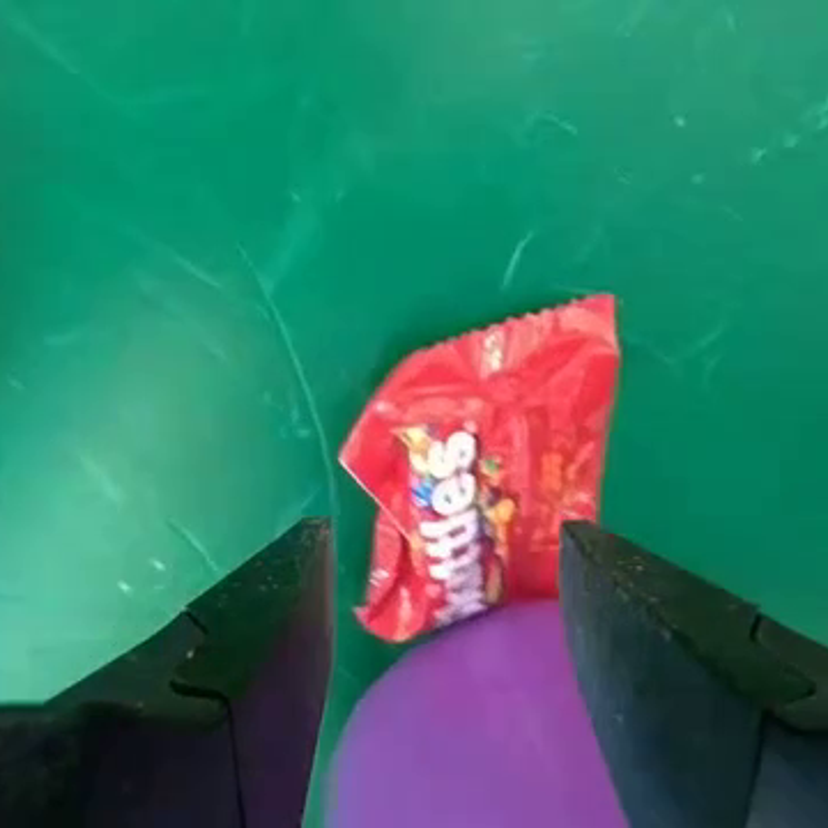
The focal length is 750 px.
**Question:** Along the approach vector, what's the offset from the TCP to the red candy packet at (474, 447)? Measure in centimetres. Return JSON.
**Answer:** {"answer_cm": 5.3}

